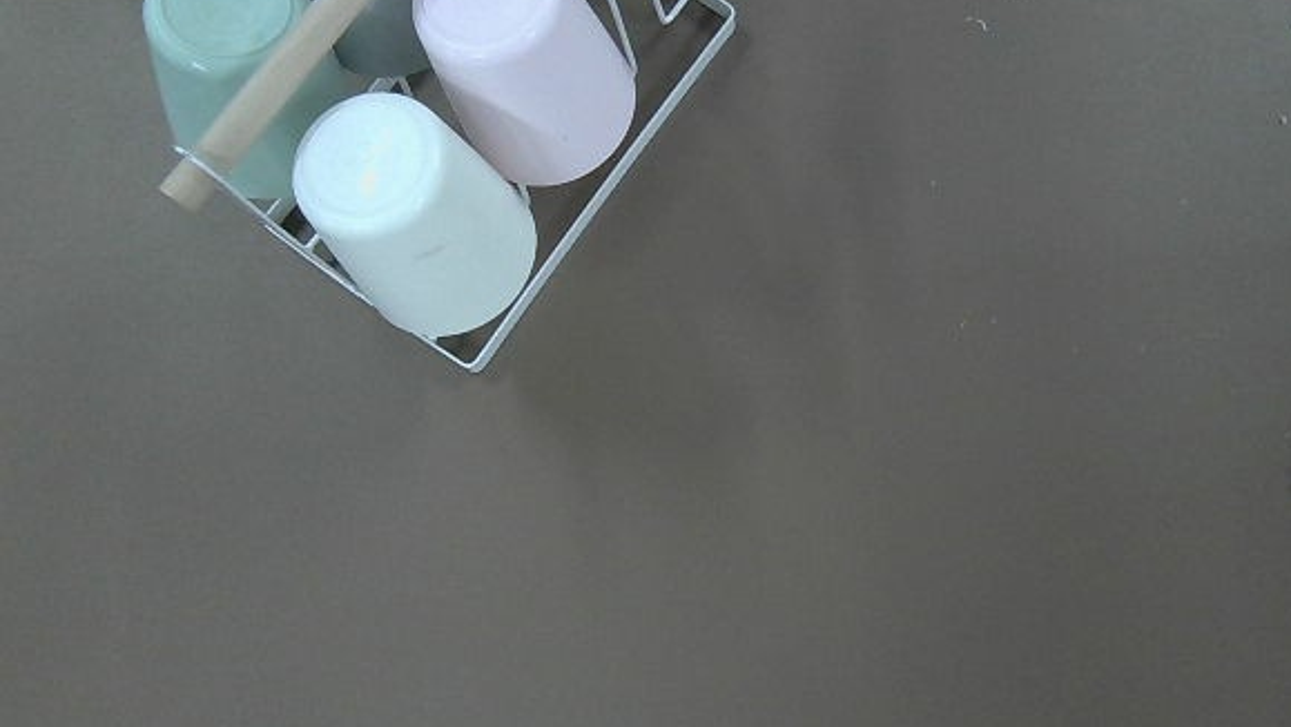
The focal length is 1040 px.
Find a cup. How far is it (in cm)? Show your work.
Position in the image: (418, 219)
Edges: (317, 121), (503, 307)
Span in pixels = √((503 − 317)² + (307 − 121)²) = 263 px
Real span ≈ 10.0 cm
Distance = focal length × real span / span in pixels = 1040 × 10.0 / 263 = 39.5 cm
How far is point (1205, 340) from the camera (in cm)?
50.2
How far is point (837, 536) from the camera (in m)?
0.49
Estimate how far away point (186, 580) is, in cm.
48.8
